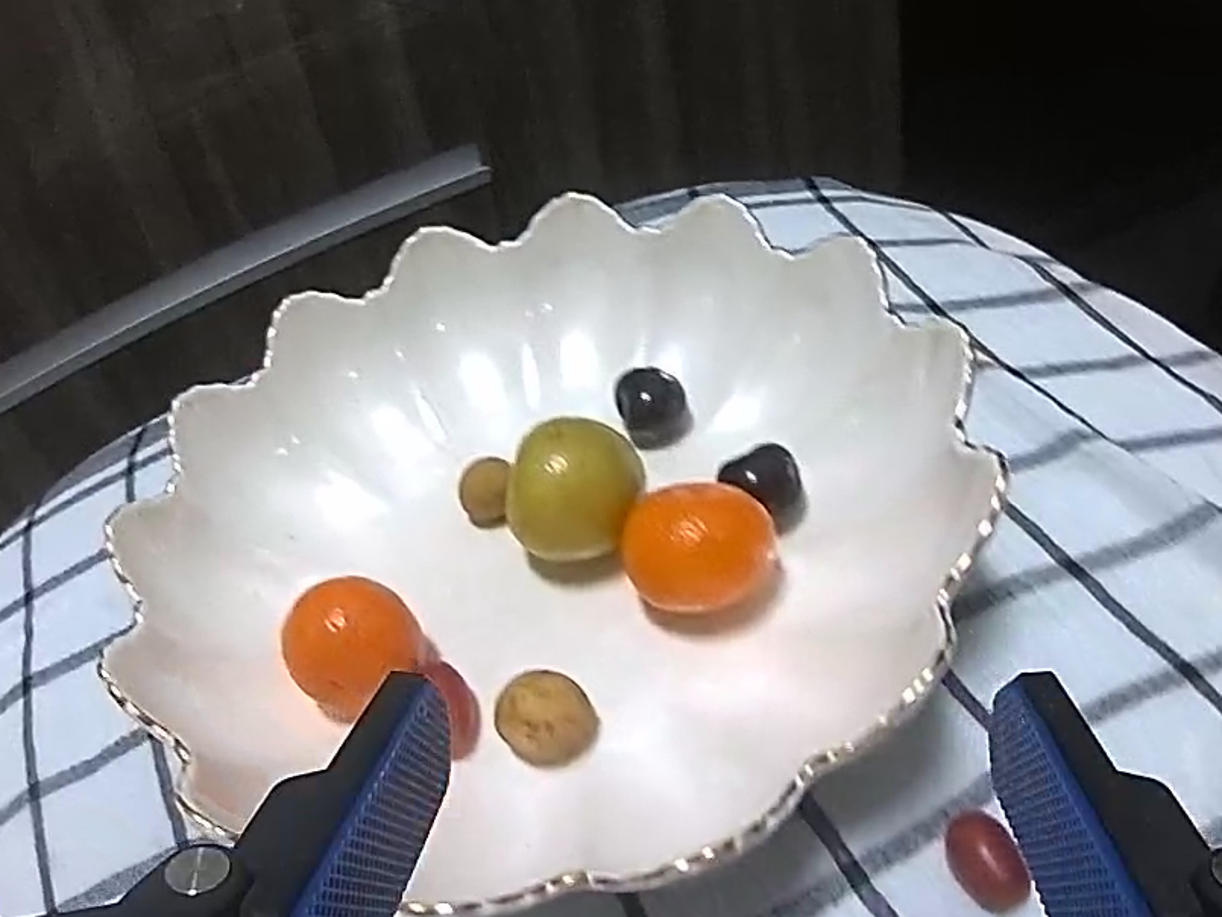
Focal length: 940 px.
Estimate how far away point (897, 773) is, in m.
0.253
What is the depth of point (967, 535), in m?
0.237
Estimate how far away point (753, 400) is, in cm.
34.9
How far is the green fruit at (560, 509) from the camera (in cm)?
29.9
